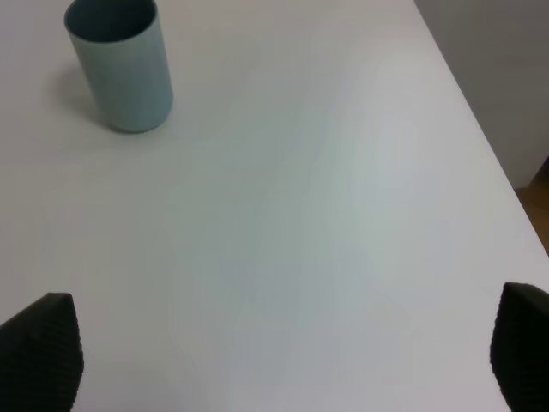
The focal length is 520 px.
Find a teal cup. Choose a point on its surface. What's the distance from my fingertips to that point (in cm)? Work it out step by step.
Where the fingertips would meet: at (287, 336), depth ~ 12.0 cm
Teal cup: at (121, 64), depth ~ 40.2 cm
Ahead = object depth - fingertip depth = 40.2 - 12.0 = 28.2 cm
Right of the fingertips ~ -12.1 cm
Down from the fingertips ~ -13.8 cm
Distance = sqrt(ahead**2 + right**2 + down**2) = sqrt(28.2**2 + (-12.1)**2 + (-13.8)**2) = 33.6 cm
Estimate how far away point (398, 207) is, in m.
0.437
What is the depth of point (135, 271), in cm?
38.6
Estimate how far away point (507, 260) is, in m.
0.410
